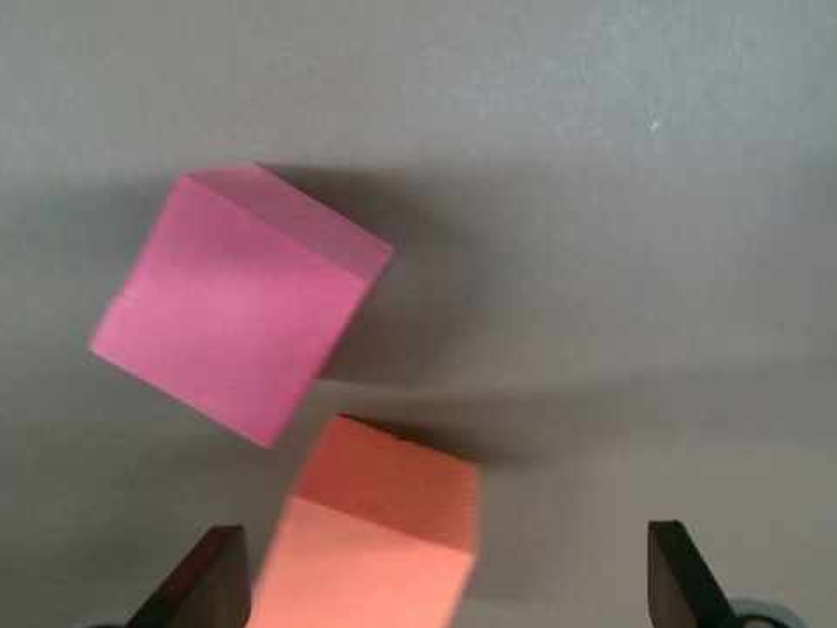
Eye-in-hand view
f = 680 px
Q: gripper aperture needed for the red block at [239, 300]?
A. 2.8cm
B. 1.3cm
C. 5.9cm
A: C
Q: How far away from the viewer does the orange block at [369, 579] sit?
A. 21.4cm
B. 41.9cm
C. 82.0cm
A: A
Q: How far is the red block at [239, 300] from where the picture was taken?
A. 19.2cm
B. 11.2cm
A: A
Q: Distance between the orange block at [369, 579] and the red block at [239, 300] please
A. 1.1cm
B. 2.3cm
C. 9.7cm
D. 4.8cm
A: C
